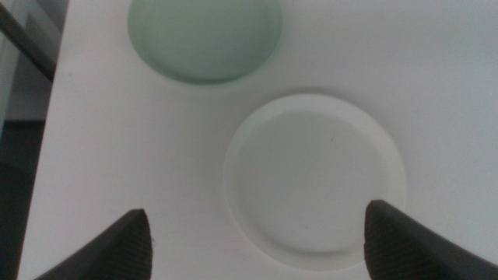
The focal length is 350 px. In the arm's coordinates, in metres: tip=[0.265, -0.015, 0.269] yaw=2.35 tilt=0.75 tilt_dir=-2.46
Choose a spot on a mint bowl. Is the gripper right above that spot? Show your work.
Mint bowl: at (204, 35)
Going straight down, the gripper lands at: (235, 264)
Gap right in the picture ≈ -0.036 m
Gap up in the picture ≈ 0.274 m
Picture right, in the arm's axes = (cos(yaw), sin(yaw)) = (cos(2.35), sin(2.35)) = (-0.703, 0.711)
Picture up, in the arm's axes = (-sin(yaw), cos(yaw)) = (-0.711, -0.703)
Move = gap right × picture right + gap up × picture up = -0.036 × (-0.703, 0.711) + 0.274 × (-0.711, -0.703) = (-0.170, -0.218) m
Goal = tip + move = (0.265, -0.015) + (-0.170, -0.218) = (0.095, -0.233) m
Length of the move = √((-0.170)² + (-0.218)²) = 0.276 m
Lined up (within 0.02 m)? 0.276 ≥ 0.02, so no
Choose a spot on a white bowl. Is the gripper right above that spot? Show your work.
White bowl: at (315, 179)
Going straight down, the gripper lands at: (235, 264)
Gap right in the picture ≈ 0.088 m
Gap up in the picture ≈ 0.085 m
Picture right, in the arm's axes = (cos(yaw), sin(yaw)) = (cos(2.35), sin(2.35)) = (-0.703, 0.711)
Picture up, in the arm's axes = (-sin(yaw), cos(yaw)) = (-0.711, -0.703)
Move = gap right × picture right + gap up × picture up = 0.088 × (-0.703, 0.711) + 0.085 × (-0.711, -0.703) = (-0.122, 0.003) m
Goal = tip + move = (0.265, -0.015) + (-0.122, 0.003) = (0.143, -0.012) m
Length of the move = √((-0.122)² + 0.003²) = 0.122 m
Lined up (within 0.02 m)? 0.122 ≥ 0.02, so no
